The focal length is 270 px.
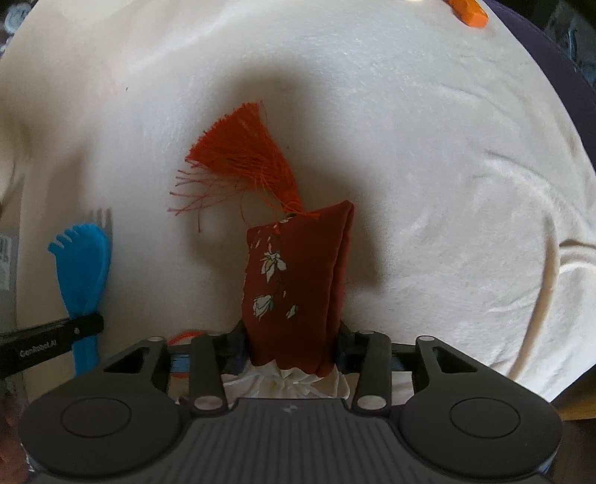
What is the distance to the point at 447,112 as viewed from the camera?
181 mm

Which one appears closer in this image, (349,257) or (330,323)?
(330,323)

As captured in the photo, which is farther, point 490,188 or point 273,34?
point 273,34

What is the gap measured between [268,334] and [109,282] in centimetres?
21.5

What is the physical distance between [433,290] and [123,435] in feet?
0.597

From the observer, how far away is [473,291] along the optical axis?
15.5 cm

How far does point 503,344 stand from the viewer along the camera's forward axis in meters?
0.139

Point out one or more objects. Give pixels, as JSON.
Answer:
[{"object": "dark red floral sachet", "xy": [294, 282]}]

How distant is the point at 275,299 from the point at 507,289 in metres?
0.166

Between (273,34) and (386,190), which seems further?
(273,34)

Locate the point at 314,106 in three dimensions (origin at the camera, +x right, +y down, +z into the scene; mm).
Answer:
(22, -121, 212)

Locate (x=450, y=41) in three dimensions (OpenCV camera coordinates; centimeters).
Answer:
(17.4, -22.1, 18.9)

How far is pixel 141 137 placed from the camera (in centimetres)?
25.5

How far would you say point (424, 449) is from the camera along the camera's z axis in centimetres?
3.6

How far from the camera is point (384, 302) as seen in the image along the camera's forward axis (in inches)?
6.74

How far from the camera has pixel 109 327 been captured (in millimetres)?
223

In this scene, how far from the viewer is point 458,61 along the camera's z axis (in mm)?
184

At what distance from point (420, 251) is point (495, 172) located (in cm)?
9.4
